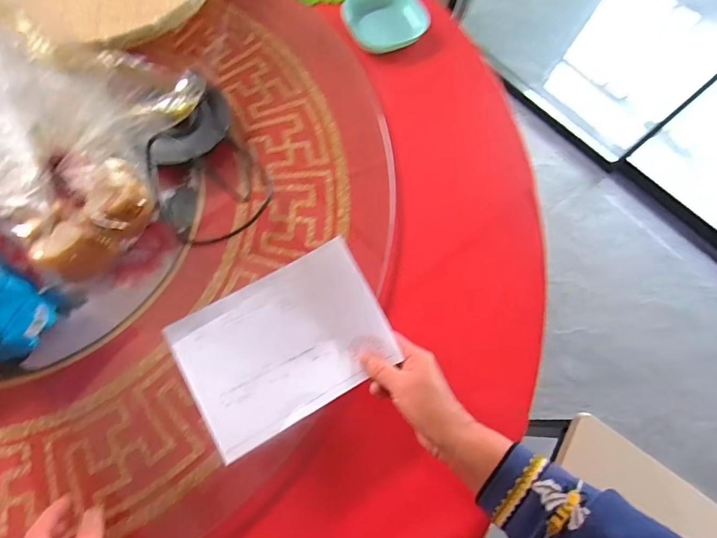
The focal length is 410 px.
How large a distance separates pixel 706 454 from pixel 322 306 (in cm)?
181.3

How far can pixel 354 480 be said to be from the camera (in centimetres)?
47.0

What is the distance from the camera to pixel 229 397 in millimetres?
394

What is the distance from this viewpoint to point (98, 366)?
582 mm

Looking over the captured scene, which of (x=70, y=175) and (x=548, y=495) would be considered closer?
(x=548, y=495)

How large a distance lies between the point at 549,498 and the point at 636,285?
1578 mm

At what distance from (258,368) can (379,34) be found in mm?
583

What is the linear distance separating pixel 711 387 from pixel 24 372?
199.9cm

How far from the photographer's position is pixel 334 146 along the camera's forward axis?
24.14 inches

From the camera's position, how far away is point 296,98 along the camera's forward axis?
25.41 inches

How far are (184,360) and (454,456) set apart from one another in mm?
271

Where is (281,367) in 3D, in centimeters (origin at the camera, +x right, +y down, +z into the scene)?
(-8.1, 10.3, 41.7)

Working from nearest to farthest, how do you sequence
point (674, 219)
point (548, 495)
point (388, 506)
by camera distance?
point (548, 495)
point (388, 506)
point (674, 219)

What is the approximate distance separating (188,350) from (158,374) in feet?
0.363

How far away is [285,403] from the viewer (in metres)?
0.407

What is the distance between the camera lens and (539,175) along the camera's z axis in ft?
5.681

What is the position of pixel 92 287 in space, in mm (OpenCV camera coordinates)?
(-337, 24, 492)

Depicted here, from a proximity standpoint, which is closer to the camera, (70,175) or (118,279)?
(70,175)

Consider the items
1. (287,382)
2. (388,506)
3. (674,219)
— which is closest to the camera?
(287,382)

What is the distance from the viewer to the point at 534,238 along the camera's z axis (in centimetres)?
59.9

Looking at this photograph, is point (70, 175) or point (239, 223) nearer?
point (70, 175)

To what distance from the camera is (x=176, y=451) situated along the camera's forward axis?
17.27 inches

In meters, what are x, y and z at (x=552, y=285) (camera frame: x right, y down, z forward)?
(0.677, 0.063, 1.517)
